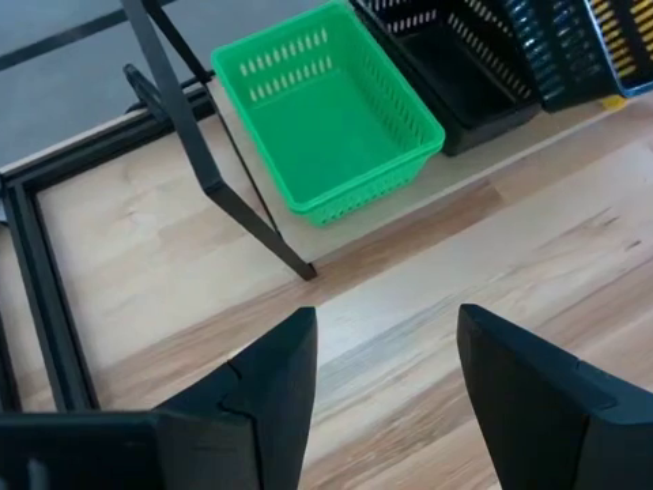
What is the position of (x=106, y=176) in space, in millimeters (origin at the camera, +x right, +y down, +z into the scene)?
(-210, -66, 431)

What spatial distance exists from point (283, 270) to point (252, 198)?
0.242ft

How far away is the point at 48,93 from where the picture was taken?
1.668 m

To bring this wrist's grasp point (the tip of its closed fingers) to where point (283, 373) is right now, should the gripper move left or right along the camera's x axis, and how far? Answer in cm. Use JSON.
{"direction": "left", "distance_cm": 2.2}

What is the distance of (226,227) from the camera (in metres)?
0.401

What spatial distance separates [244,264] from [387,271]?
0.405 ft

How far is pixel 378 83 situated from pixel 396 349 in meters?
0.208

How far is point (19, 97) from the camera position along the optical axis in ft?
5.494

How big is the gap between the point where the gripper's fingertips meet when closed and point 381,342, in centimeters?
25.1

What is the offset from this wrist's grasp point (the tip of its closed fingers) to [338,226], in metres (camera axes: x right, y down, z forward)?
(-0.006, -0.034, 0.238)

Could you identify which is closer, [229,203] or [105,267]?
[229,203]

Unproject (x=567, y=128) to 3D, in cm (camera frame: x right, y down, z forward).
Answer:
(20.4, -9.8, 36.2)

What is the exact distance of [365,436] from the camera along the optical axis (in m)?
0.326

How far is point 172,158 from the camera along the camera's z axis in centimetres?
43.3

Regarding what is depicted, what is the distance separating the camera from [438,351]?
344mm

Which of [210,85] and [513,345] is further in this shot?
[210,85]

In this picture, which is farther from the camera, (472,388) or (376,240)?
(376,240)

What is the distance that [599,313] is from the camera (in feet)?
1.129

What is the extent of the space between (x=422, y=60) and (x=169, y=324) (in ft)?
1.051

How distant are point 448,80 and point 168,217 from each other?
281 millimetres

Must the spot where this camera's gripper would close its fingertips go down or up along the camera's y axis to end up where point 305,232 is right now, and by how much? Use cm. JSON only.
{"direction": "up", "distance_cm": 3.0}

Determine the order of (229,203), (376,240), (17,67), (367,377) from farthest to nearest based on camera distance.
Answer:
(17,67) → (376,240) → (367,377) → (229,203)

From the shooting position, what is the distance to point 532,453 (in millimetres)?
70

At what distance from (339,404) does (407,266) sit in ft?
0.413

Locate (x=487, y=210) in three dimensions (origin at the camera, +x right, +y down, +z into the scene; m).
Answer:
(0.144, -0.031, 0.387)

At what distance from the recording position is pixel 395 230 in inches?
15.22

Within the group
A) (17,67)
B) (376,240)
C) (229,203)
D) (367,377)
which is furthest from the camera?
(17,67)
